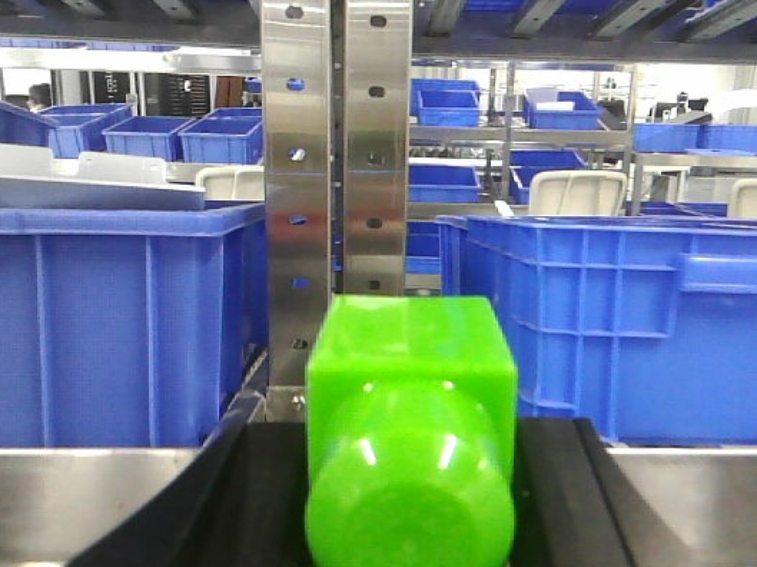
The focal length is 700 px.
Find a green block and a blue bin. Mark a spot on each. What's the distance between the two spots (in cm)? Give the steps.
Green block: pixel (409, 383), depth ≈ 9.7 cm
Blue bin: pixel (671, 325), depth ≈ 48.0 cm
Difference in the image plane ≈ 18.5 cm
Depth difference = 48.0 - 9.7 = 38.3 cm
Straight-line distance = √(difference in the image plane² + depth difference²) = √(18.5² + 38.3²) = 42.5 cm
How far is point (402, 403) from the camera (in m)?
0.093
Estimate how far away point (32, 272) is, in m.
0.415
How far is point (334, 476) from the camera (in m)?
0.088
